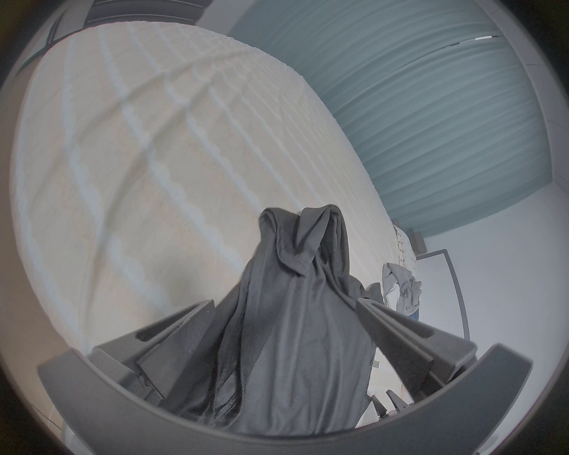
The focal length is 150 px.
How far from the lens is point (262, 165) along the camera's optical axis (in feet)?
0.760

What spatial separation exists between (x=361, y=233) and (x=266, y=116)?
0.428 metres

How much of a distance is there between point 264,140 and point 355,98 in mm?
1435

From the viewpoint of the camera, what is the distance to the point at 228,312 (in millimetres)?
125

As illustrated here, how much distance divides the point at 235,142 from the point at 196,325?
22.7cm

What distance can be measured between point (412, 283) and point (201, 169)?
78.9 centimetres

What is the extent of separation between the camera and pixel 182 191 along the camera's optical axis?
5.32 inches

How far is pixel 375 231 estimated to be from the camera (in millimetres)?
641

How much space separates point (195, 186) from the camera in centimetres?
14.7

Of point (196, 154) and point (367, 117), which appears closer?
point (196, 154)

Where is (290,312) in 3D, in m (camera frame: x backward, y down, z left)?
(-0.178, 0.107, -0.009)

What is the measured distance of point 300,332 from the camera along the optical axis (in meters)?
0.174

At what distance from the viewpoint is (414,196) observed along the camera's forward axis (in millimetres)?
1268

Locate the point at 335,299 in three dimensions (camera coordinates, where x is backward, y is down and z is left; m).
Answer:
(-0.249, 0.127, -0.091)

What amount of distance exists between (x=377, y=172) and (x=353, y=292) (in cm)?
148.0

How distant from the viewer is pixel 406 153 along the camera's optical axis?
1.103m

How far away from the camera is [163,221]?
0.115 metres

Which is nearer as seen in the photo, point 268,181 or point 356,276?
point 268,181

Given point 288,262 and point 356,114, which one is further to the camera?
point 356,114

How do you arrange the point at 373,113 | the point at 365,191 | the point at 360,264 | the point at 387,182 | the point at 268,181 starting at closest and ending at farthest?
1. the point at 268,181
2. the point at 360,264
3. the point at 365,191
4. the point at 373,113
5. the point at 387,182

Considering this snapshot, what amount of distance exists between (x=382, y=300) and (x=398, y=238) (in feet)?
3.422

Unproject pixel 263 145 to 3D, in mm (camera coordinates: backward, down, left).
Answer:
(-249, -143, 36)

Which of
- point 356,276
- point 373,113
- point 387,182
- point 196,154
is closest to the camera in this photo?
point 196,154
